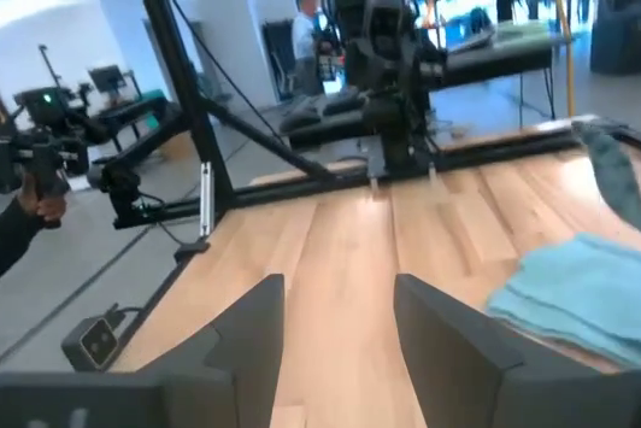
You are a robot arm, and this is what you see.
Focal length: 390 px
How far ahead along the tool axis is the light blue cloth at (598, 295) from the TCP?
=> about 0.204 m
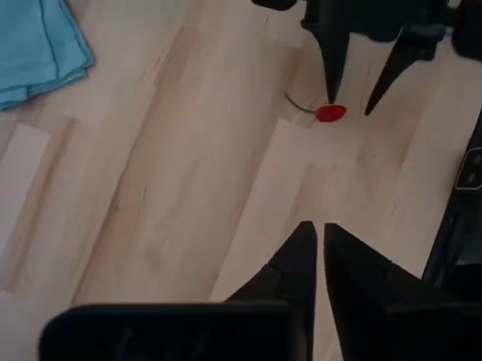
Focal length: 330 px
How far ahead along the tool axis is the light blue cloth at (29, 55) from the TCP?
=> about 0.281 m
